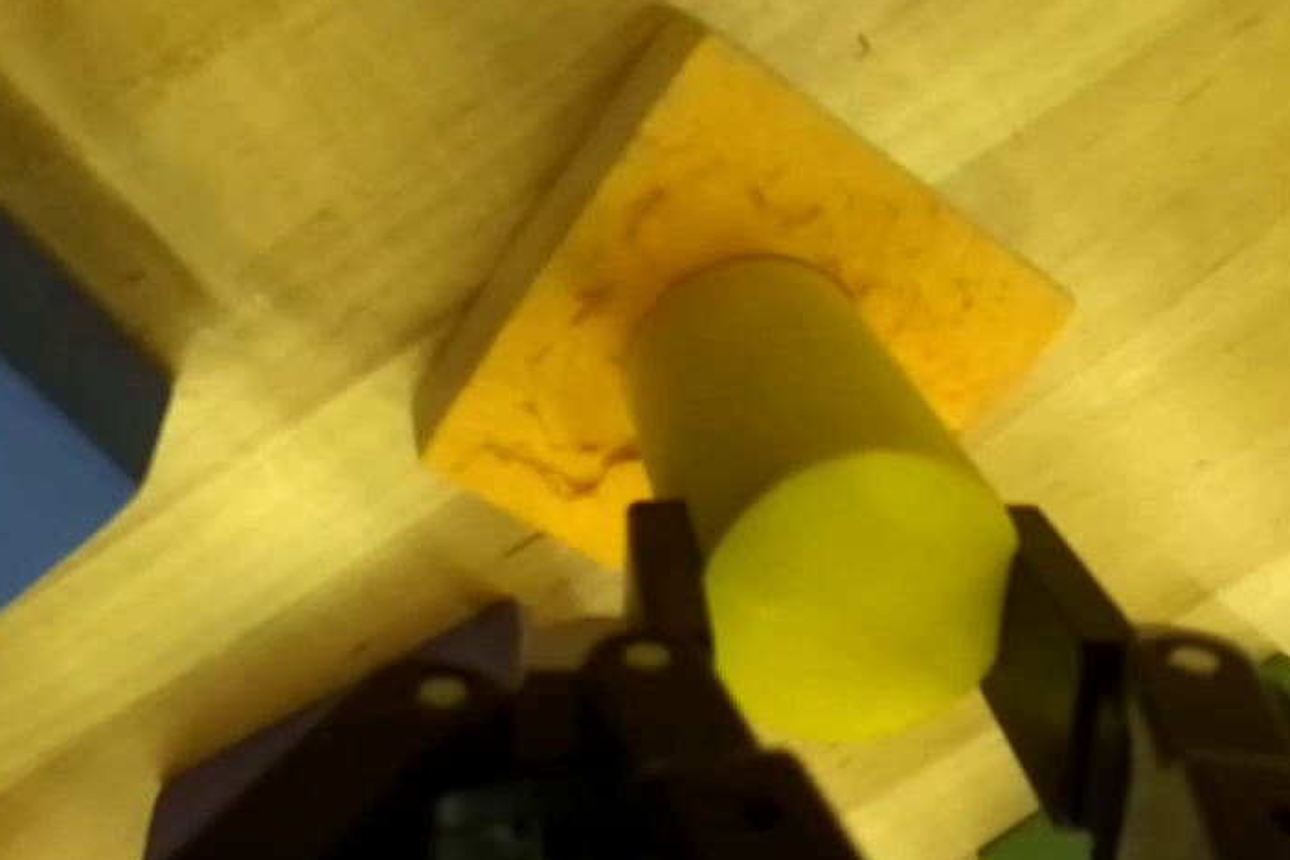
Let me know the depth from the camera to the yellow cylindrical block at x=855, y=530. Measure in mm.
147
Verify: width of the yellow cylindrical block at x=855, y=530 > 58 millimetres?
No
